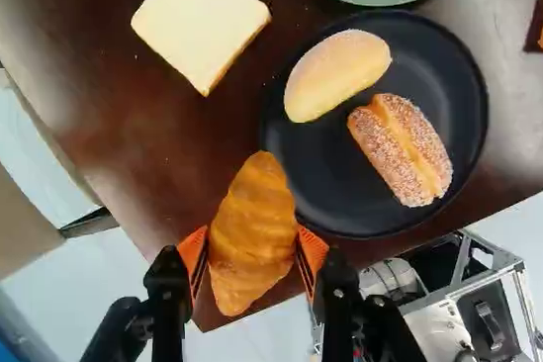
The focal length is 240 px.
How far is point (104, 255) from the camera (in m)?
1.277
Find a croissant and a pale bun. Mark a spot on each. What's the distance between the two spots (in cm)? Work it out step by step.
Croissant: at (251, 219), depth: about 15.8 cm
Pale bun: at (336, 69), depth: about 22.1 cm
Offset across the image: about 15.6 cm
Depth offset = 22.1 - 15.8 = 6.3 cm
Distance = sqrt(offset across the image^2 + depth offset^2) = sqrt(15.6^2 + 6.3^2) = 16.8 cm
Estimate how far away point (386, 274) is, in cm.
71.8
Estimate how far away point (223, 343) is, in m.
1.436
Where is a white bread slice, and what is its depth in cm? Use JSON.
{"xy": [201, 19], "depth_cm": 25.2}
